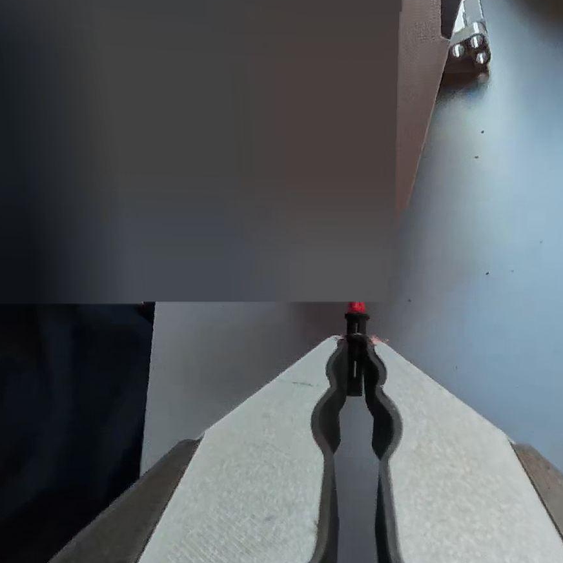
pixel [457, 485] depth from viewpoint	3.0 inches
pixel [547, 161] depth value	8.0 inches
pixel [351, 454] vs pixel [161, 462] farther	pixel [351, 454]
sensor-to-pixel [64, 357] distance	10.6 inches
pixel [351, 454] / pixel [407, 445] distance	3.0 inches
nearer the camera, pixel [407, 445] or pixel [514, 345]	pixel [407, 445]
